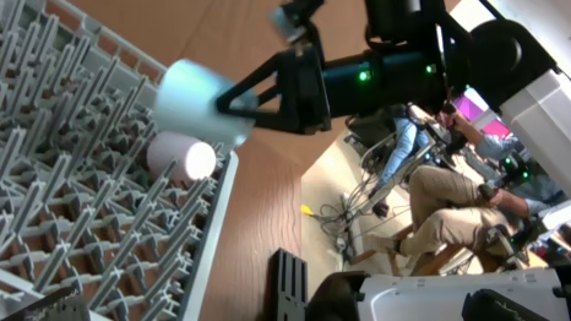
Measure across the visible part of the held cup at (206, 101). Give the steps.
Actual size ≈ 6.9 cm
Endpoints: (196, 138), (215, 72)
Size in pixels = sqrt((215 - 196)^2 + (138 - 72)^2) = 69 px
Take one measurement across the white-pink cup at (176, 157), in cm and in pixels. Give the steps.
Actual size ≈ 10.4 cm
Endpoints: (147, 151), (214, 167)
Size in pixels = sqrt((214 - 147)^2 + (167 - 151)^2) = 69 px
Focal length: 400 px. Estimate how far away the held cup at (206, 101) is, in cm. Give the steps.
Depth = focal length * actual size / size in pixels = 400 * 6.9 / 69 = 40.0 cm
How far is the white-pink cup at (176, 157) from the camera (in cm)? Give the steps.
Depth = focal length * actual size / size in pixels = 400 * 10.4 / 69 = 60.3 cm
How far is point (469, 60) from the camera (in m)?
0.332
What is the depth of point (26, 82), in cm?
50.1
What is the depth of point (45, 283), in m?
0.378
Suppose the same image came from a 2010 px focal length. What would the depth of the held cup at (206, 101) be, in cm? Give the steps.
Depth = focal length * actual size / size in pixels = 2010 * 6.9 / 69 = 201.0 cm
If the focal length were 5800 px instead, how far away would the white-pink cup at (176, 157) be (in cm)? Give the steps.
Depth = focal length * actual size / size in pixels = 5800 * 10.4 / 69 = 874.2 cm
